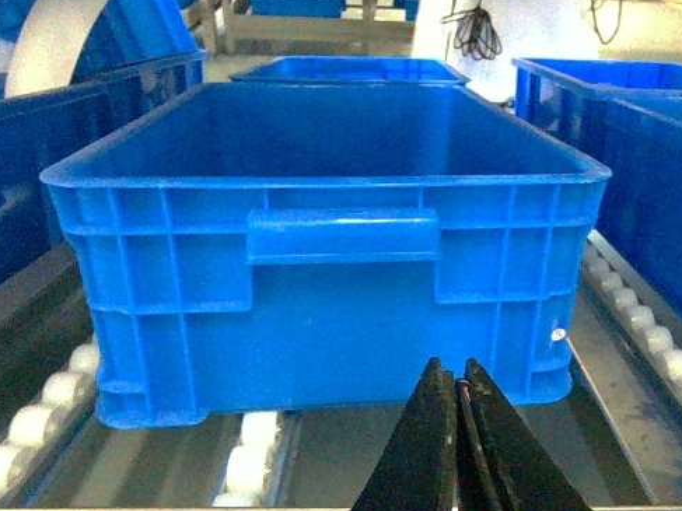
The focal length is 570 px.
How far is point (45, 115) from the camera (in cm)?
55.5
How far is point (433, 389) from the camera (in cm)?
8.8
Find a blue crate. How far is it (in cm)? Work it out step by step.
Position in the image: (286, 244)
Edges: (80, 262), (588, 229)
Size in pixels = √((588 − 80)² + (262 − 229)²) = 509 px
True size ≈ 29.0 cm
Depth = focal length × true size / size in pixels = 570 × 29.0 / 509 = 32.5 cm
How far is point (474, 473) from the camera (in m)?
0.078
